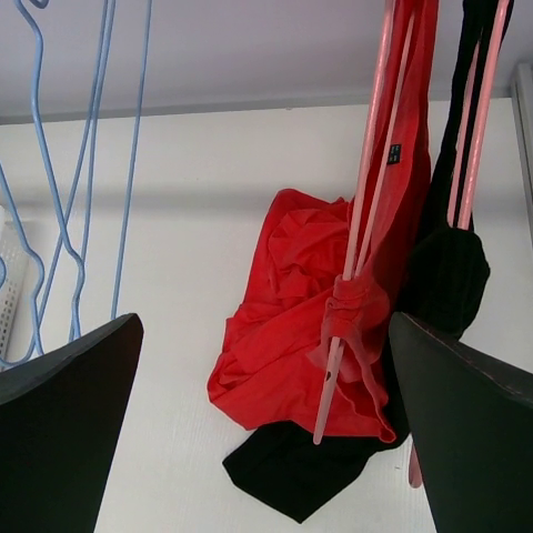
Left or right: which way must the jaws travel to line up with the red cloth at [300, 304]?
Easy: right.
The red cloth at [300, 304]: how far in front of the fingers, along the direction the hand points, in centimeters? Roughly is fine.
Roughly 23 centimeters.
